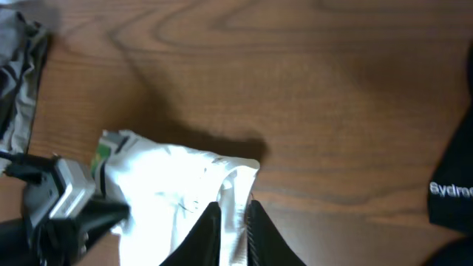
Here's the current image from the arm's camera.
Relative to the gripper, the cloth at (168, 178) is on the left.
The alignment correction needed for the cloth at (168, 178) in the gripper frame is 8.0 cm left and 9.9 cm down.
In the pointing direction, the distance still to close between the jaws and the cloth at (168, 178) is 16.6 cm.
